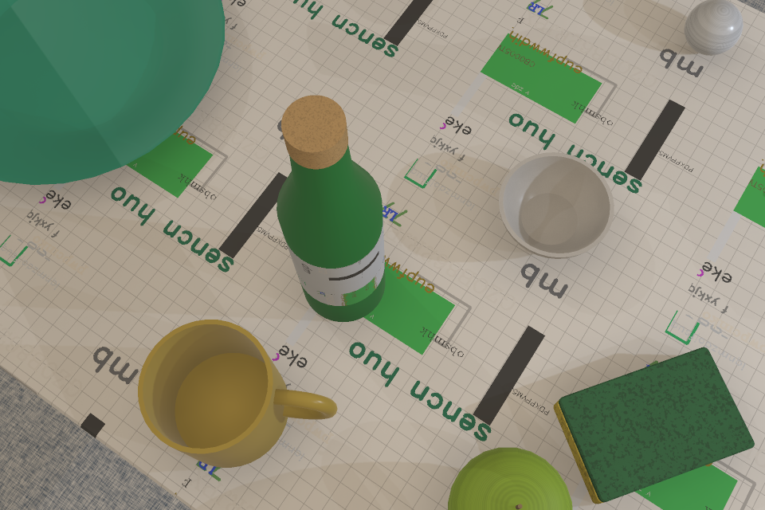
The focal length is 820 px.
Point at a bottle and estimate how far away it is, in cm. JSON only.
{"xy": [331, 213], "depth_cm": 42.7}
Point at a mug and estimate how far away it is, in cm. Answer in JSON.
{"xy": [220, 394], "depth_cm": 56.0}
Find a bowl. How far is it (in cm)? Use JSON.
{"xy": [556, 205], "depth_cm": 60.5}
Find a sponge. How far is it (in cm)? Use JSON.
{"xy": [652, 425], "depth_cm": 52.7}
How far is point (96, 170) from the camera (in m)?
0.601
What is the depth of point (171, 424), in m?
0.539
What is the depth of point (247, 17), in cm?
67.3
